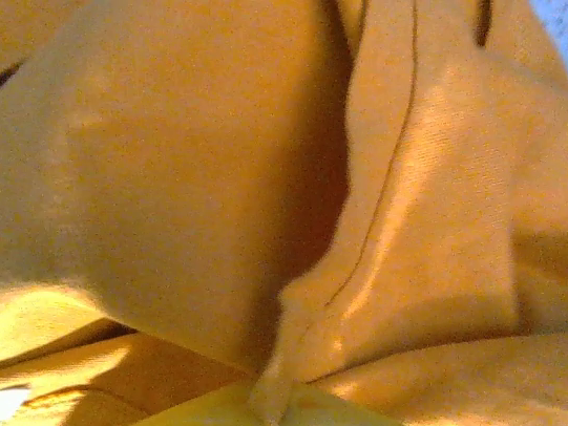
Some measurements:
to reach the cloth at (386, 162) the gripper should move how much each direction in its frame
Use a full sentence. Seen from the gripper's frame, the fingertips reach the cloth at (386, 162) by moving 0.026 meters right, 0.048 meters up and 0.027 meters forward.
